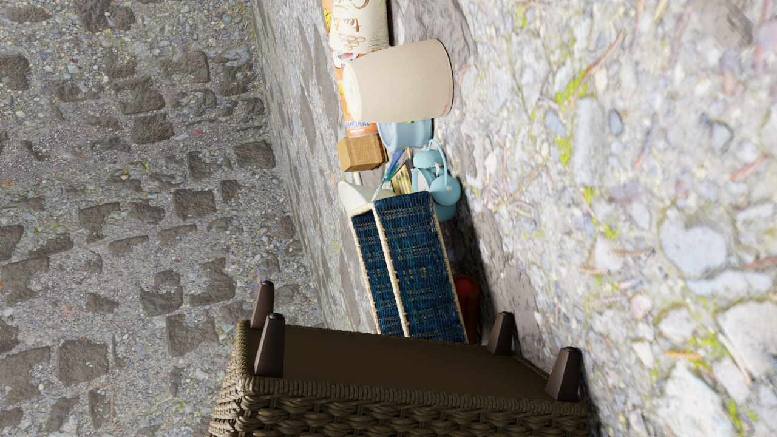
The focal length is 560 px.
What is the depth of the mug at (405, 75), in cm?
62.2
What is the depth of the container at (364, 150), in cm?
95.0
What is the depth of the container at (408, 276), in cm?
66.3
